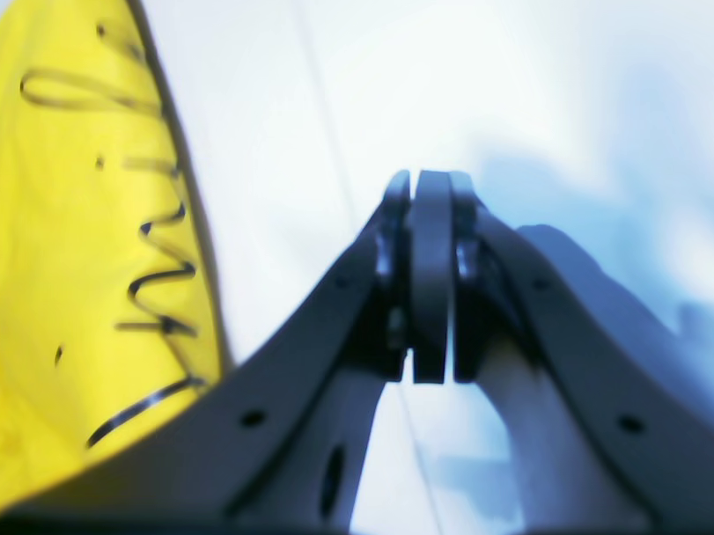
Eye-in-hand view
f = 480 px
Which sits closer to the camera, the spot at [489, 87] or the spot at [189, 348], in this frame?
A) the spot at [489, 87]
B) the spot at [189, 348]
A
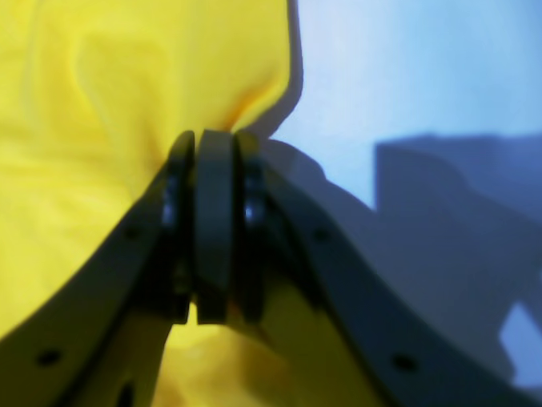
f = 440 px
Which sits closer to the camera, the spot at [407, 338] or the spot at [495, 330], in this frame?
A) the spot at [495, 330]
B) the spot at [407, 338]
B
